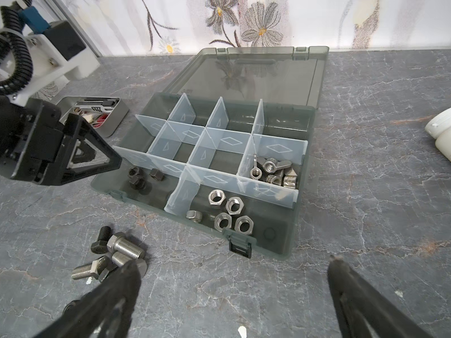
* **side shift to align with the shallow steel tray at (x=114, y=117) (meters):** 0.26 left
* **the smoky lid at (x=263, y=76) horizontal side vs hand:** right
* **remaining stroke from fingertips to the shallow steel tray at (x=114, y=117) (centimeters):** 35
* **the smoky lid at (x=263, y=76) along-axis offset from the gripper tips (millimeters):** 379
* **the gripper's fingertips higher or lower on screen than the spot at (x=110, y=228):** lower
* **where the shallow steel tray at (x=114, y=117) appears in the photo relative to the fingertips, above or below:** above
